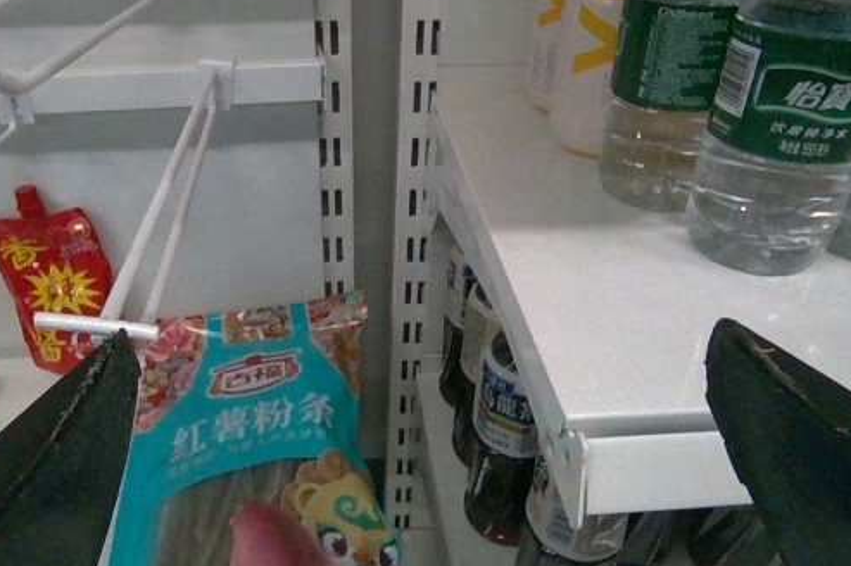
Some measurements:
> does the tool need to go right to center on the teal snack packet near x=256, y=471
(Y/N)
N
> In the gripper's frame of reference, is the teal snack packet near x=256, y=471 up or down from the jaws' axis, and how much? (Unit: centimeters) No need to be exact.
Down by 32 centimetres
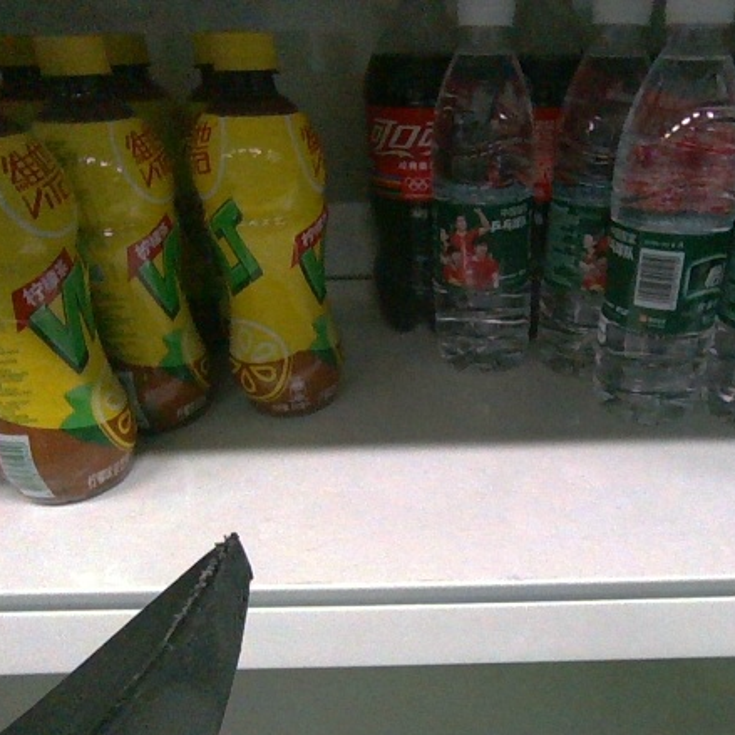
> does the tool need to go right to center on the yellow drink bottles near x=113, y=235
(Y/N)
N
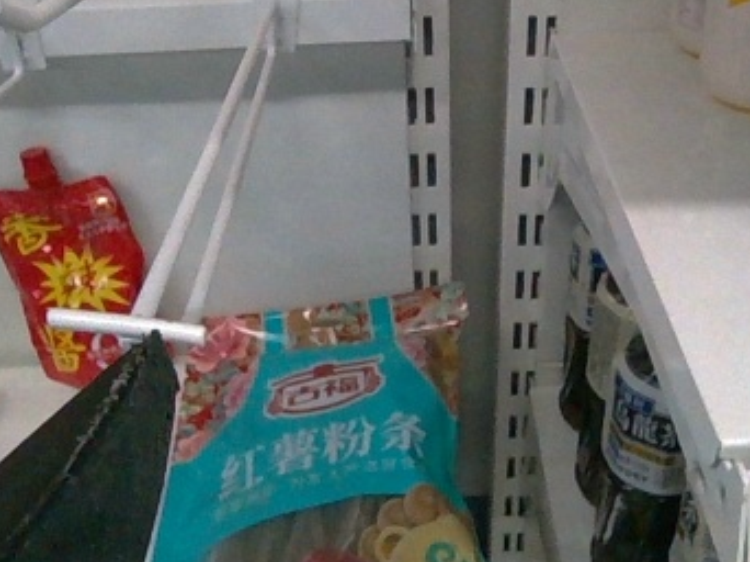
> does the tool need to go right to center on the teal snack packet near x=356, y=510
(Y/N)
N
